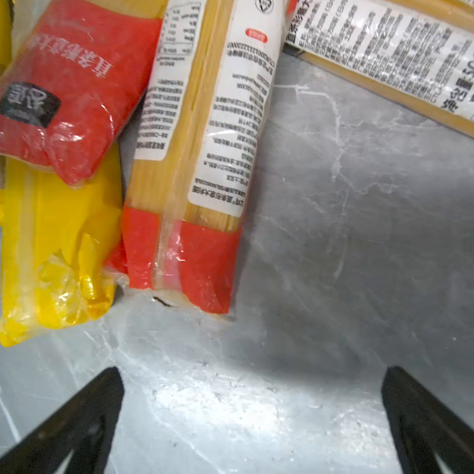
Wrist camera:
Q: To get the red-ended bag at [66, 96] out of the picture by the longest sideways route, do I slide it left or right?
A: right
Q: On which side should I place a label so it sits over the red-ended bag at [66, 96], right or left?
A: left
